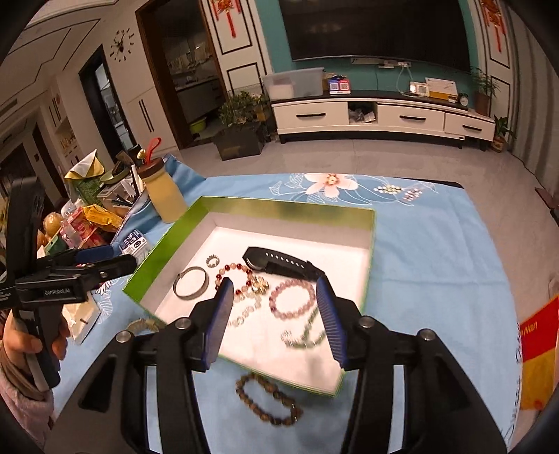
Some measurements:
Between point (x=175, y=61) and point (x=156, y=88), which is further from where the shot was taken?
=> point (x=175, y=61)
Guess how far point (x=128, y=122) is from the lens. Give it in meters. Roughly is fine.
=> about 2.3 meters
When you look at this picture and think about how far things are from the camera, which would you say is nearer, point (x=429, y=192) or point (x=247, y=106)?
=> point (x=429, y=192)
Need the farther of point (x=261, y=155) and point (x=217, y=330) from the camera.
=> point (x=261, y=155)
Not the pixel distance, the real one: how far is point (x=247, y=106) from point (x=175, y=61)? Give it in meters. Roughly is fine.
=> about 2.8 meters
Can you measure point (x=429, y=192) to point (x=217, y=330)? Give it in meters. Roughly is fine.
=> about 0.4 meters
